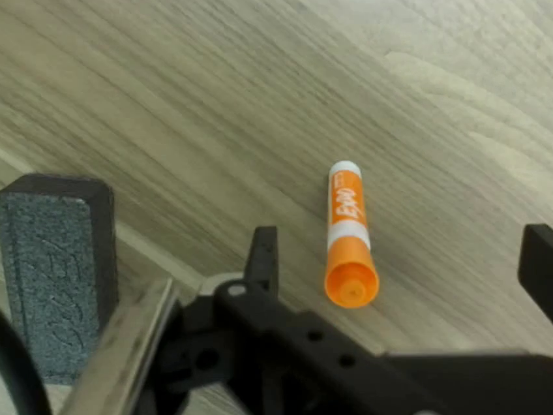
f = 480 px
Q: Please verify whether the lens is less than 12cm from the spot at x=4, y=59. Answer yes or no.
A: No.
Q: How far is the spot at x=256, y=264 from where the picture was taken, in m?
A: Its depth is about 0.132m.
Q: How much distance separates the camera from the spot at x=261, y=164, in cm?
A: Estimated at 27.1cm.
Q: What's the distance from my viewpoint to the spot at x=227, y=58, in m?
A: The spot at x=227, y=58 sits about 0.250m away.
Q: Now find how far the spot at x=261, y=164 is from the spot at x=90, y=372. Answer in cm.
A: I get 18.8cm.
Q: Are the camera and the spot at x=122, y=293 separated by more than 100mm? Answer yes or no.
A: Yes.
